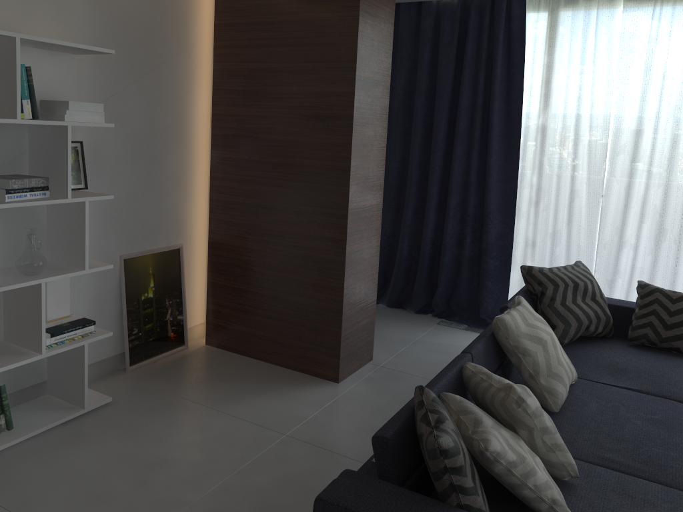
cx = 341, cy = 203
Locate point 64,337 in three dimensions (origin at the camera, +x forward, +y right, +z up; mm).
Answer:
(2867, -1348, -650)

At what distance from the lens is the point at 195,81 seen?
382 centimetres

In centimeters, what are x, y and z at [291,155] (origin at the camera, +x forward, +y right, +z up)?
(353, -30, 29)

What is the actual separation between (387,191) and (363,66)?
1.82 m

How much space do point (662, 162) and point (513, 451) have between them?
306 centimetres

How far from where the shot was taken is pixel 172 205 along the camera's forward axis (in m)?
3.76

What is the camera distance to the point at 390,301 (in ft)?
16.6

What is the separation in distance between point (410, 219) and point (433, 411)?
3.19 metres

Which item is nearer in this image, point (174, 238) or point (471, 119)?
point (174, 238)

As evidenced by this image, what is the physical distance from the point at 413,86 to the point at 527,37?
96 cm

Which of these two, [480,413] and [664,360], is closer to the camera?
[480,413]

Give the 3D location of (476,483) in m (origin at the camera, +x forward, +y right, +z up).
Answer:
(1.65, 0.38, -0.78)

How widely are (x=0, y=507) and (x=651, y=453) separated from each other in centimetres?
250

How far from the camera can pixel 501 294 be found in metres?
4.65

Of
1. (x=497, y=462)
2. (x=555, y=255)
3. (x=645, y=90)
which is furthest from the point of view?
(x=555, y=255)

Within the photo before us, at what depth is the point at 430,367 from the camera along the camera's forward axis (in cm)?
381

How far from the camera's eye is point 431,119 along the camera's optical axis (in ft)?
15.9

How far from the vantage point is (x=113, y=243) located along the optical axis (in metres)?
3.39

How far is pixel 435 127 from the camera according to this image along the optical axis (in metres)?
4.72

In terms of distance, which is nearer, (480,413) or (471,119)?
(480,413)

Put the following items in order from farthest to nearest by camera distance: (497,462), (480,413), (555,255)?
1. (555,255)
2. (480,413)
3. (497,462)

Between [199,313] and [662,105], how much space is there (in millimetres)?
3499

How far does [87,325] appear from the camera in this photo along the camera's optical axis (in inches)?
117
